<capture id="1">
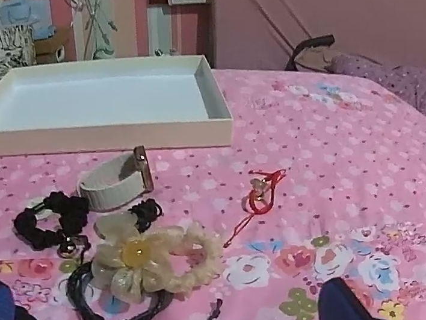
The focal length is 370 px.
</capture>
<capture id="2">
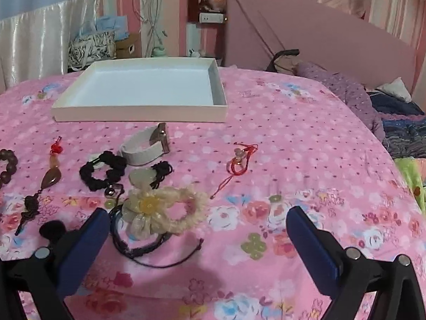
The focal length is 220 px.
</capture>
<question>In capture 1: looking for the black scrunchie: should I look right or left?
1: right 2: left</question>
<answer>2</answer>
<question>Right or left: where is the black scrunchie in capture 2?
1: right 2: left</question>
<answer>2</answer>
